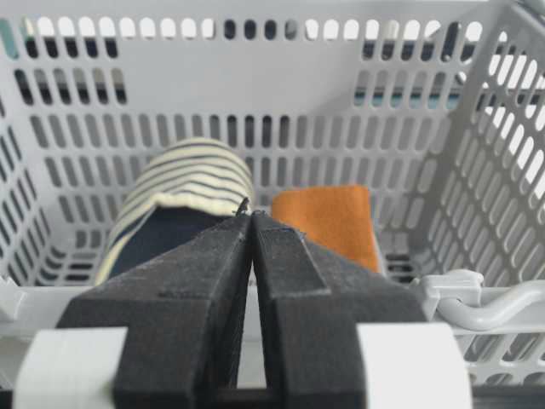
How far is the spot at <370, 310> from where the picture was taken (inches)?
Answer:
About 3.0 inches from the camera.
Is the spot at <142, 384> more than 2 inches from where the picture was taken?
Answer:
yes
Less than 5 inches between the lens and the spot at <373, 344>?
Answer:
yes
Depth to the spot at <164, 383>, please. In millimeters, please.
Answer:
Approximately 65 millimeters.
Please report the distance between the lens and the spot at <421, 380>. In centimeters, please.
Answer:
Estimated at 6.7 centimeters.
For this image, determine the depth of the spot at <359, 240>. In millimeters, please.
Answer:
I'd say 402 millimeters.
